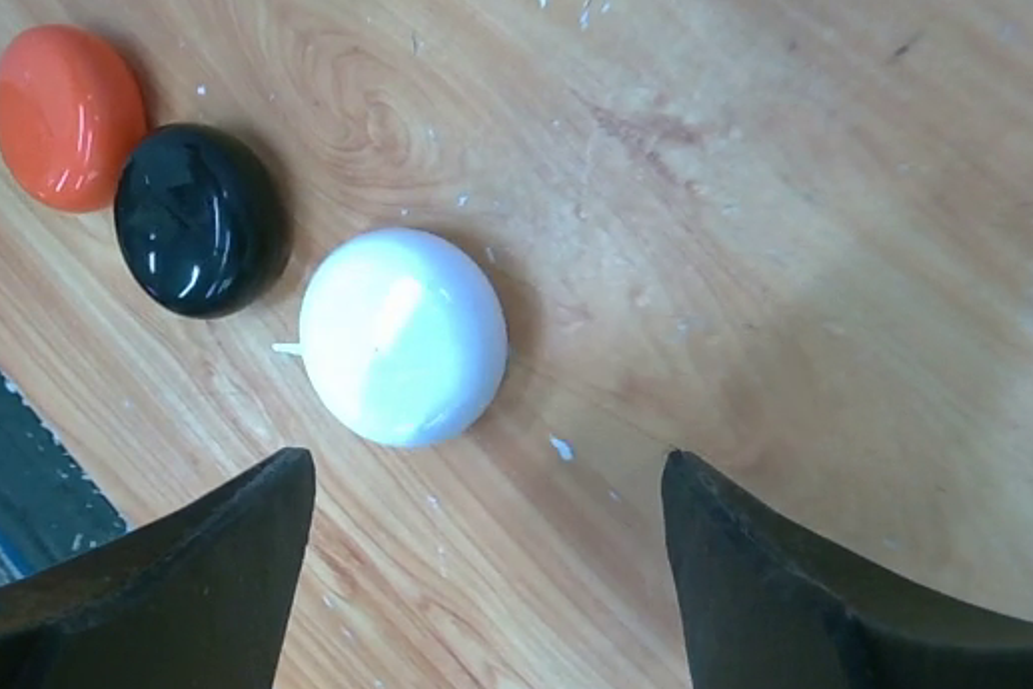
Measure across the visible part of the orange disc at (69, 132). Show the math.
True size ≈ 4.7 cm
Edge pixels: (69, 26), (69, 210)
Size in pixels = 210 − 26 = 184 px
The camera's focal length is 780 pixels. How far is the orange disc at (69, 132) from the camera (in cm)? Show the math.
Depth = focal length × true size ÷ size in pixels = 780 × 4.7 ÷ 184 = 19.9 cm
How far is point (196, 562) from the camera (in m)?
0.098
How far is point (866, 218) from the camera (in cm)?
14.0
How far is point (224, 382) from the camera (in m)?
0.224
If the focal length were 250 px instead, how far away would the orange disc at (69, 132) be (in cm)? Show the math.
Depth = focal length × true size ÷ size in pixels = 250 × 4.7 ÷ 184 = 6.4 cm
